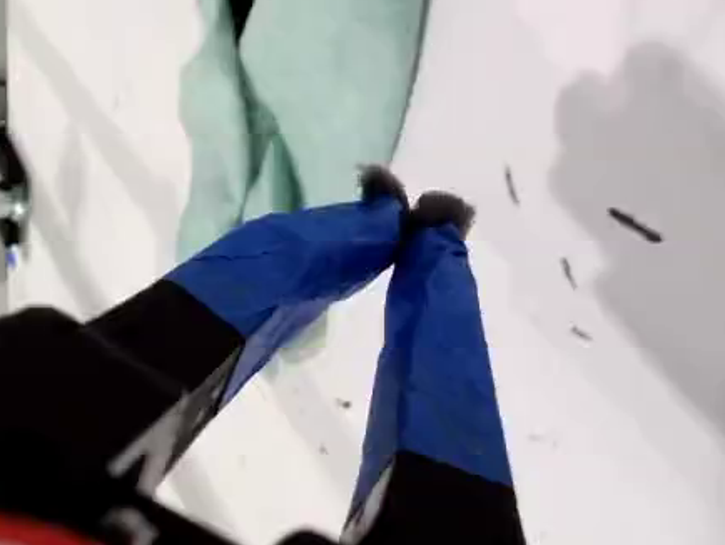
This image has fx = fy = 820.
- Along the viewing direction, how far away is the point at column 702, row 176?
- 18.9 cm
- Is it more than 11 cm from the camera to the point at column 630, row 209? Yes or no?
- yes
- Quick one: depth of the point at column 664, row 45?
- 19.1 cm
